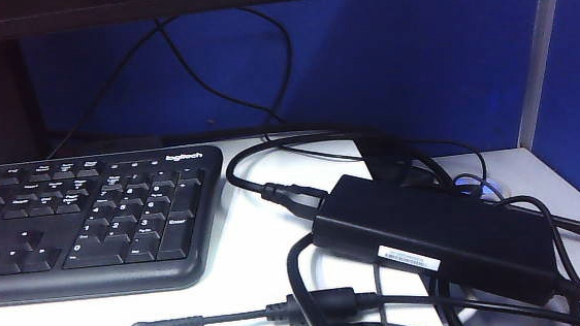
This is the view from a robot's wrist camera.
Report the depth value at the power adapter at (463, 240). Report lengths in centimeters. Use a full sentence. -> The camera sees the power adapter at (463, 240) at a depth of 26.0 centimeters.
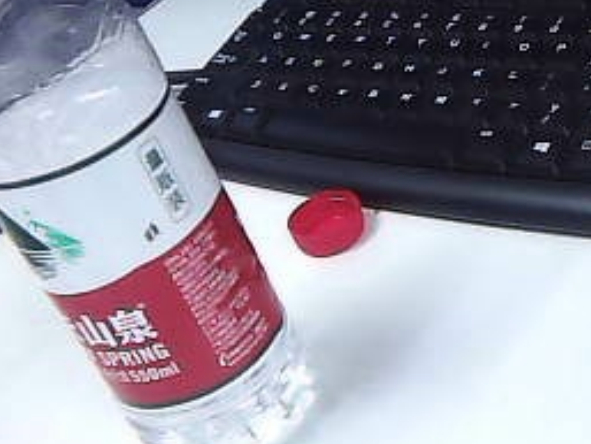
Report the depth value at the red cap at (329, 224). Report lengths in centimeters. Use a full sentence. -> The camera sees the red cap at (329, 224) at a depth of 44.4 centimeters.
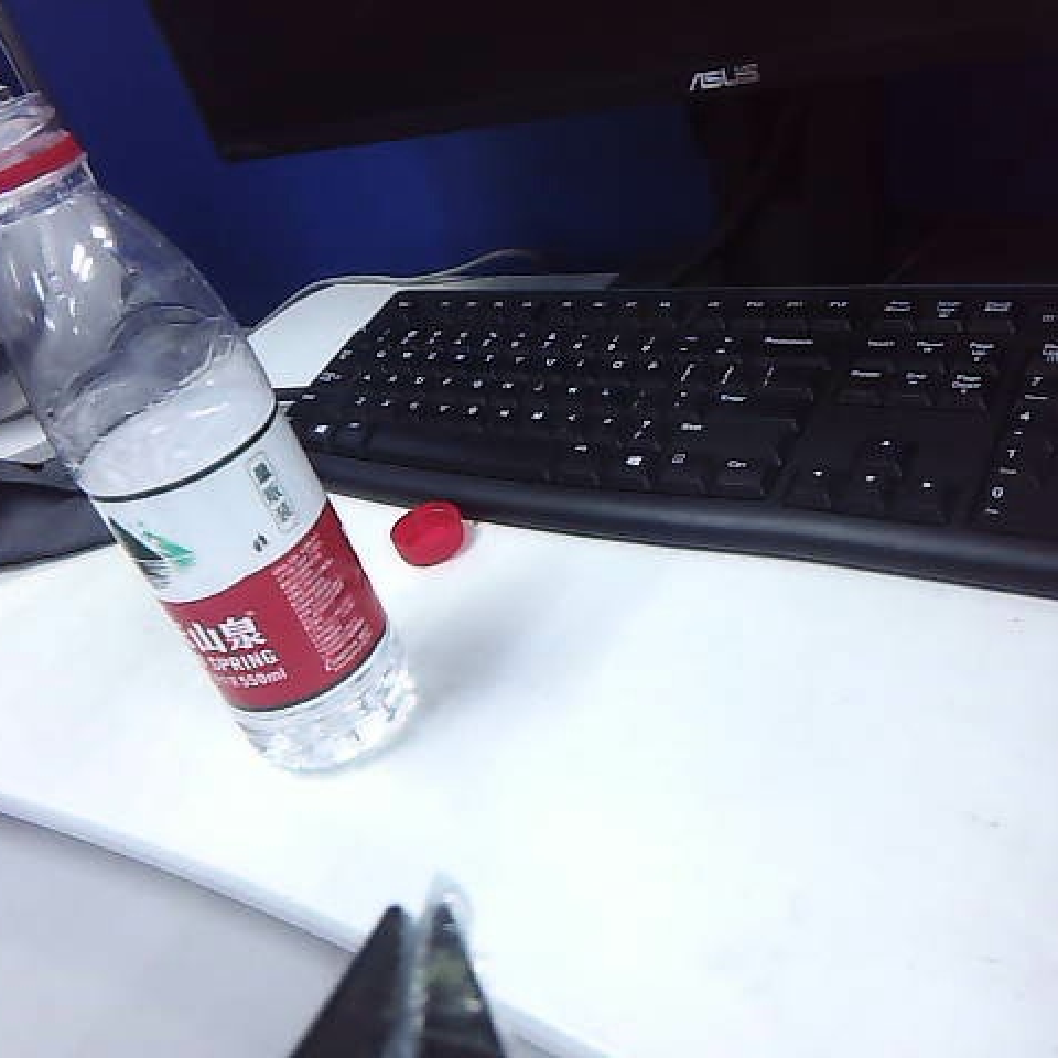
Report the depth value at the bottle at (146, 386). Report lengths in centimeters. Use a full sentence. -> The camera sees the bottle at (146, 386) at a depth of 26.9 centimeters.
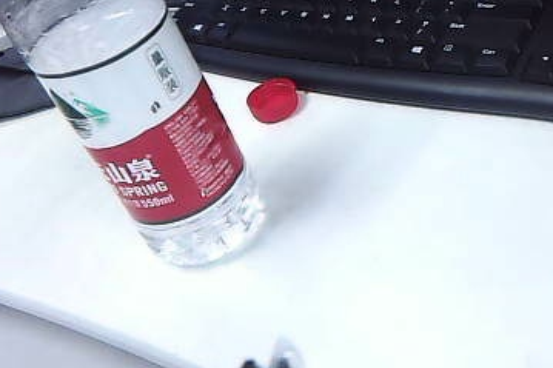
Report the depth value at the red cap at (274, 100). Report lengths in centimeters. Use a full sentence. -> The camera sees the red cap at (274, 100) at a depth of 44.6 centimeters.
